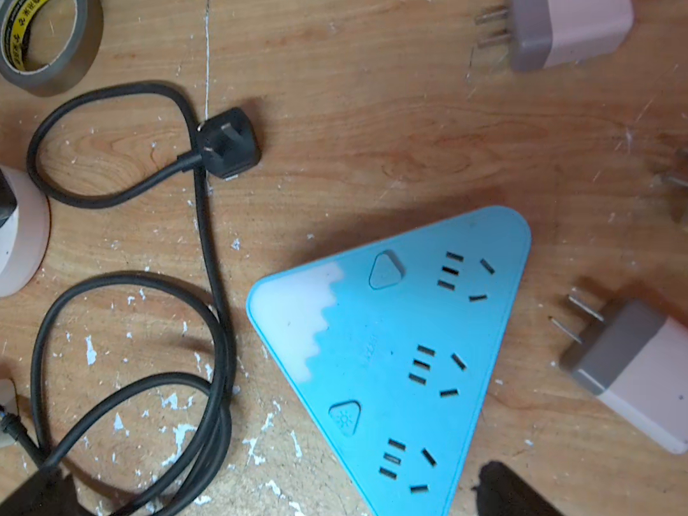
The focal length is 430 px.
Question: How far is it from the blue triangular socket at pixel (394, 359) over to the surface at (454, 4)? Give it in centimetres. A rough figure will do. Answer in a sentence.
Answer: Taking depth into account, the blue triangular socket at pixel (394, 359) and the surface at (454, 4) are 19 centimetres apart.

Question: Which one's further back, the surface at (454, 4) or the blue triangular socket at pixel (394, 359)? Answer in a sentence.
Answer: Between the surface at (454, 4) and the blue triangular socket at pixel (394, 359), the more distant from the lens is the surface at (454, 4).

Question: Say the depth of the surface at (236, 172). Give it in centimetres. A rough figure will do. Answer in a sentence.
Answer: The camera is separated from the surface at (236, 172) by 27 centimetres.

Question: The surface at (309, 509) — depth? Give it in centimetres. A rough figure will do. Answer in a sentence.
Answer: The distance from the camera to the surface at (309, 509) is 24 centimetres.

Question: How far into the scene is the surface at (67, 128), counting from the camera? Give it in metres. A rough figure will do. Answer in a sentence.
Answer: Relative to the camera, the surface at (67, 128) sits at a depth of 0.32 metres.

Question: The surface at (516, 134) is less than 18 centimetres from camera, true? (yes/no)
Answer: no

